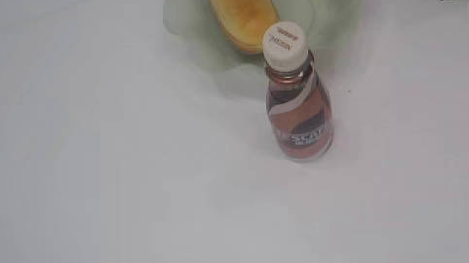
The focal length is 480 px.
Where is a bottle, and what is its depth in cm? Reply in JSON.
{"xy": [297, 96], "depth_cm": 37.7}
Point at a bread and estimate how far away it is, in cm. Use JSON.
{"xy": [243, 7], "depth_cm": 47.5}
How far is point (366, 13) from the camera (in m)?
0.528
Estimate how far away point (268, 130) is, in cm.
49.9
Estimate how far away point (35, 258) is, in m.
0.489
